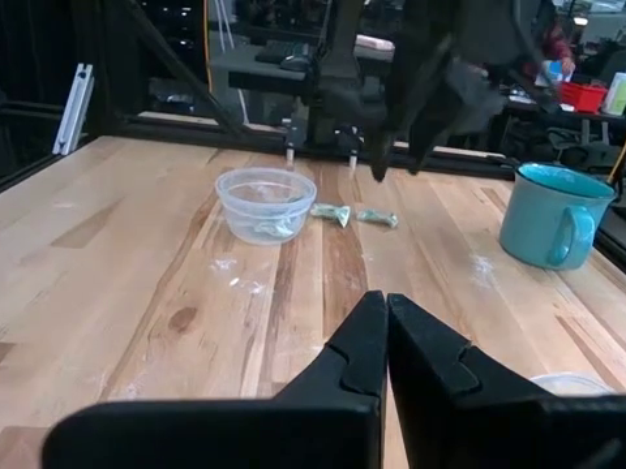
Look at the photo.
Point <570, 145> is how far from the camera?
About 301.5 centimeters.

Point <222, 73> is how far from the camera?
About 127.2 centimeters.

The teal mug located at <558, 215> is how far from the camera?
About 42.9 centimeters.

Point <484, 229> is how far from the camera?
About 54.5 centimeters.

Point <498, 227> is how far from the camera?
About 55.3 centimeters.

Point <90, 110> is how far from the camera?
About 69.7 centimeters.

